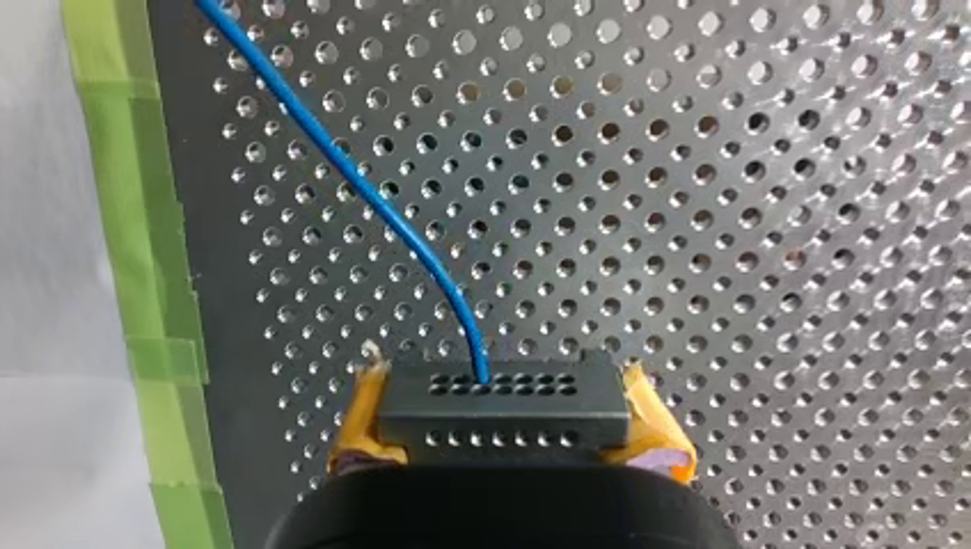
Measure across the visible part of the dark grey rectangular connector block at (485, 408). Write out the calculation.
True size ≈ 4.0 cm
Edge pixels: (381, 410), (626, 407)
Apparent size = √((626 - 381)² + (410 - 407)²) = 245 px
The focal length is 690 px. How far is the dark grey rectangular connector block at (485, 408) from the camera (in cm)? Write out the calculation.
Depth = focal length · true size / apparent size = 690 · 4.0 / 245 = 11.3 cm
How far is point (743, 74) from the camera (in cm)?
28.3
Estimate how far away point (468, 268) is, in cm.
32.7
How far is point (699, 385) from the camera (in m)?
0.338
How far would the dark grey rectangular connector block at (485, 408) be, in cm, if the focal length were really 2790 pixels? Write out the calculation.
Depth = focal length · true size / apparent size = 2790 · 4.0 / 245 = 45.6 cm
